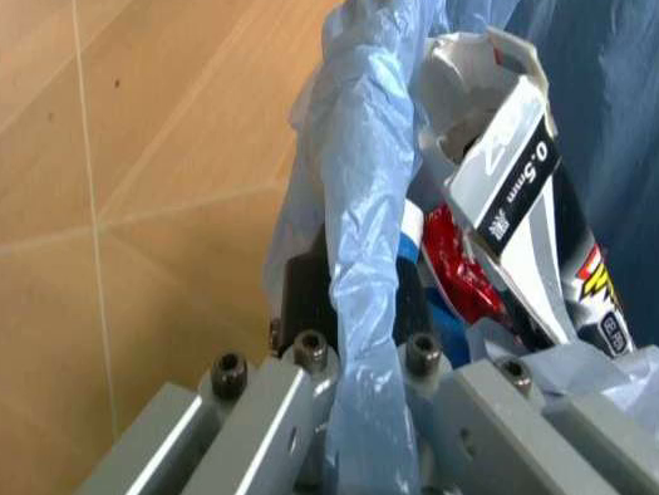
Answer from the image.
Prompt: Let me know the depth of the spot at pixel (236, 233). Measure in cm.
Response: 47.3 cm or so.

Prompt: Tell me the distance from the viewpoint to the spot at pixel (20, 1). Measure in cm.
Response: Somewhere near 51.2 cm.

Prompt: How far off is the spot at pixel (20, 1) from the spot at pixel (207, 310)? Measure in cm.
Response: The distance is about 41.4 cm.

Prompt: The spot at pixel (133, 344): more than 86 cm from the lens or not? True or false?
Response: false

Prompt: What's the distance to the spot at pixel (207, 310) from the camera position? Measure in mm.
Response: About 432 mm from the camera.

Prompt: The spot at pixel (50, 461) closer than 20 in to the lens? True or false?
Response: true

